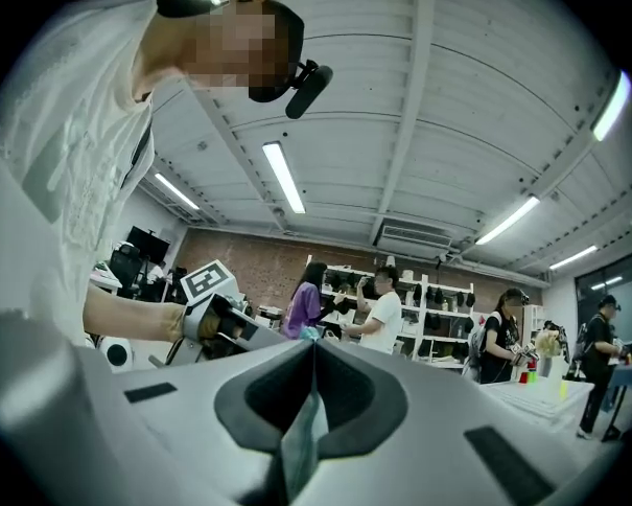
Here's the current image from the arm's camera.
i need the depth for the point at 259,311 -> 2.80 meters
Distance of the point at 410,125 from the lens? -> 1.05 meters
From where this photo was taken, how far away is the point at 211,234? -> 4.17 meters
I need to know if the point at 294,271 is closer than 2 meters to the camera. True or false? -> False
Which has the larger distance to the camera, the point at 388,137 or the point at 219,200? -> The point at 219,200
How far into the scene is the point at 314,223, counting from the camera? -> 3.49 meters
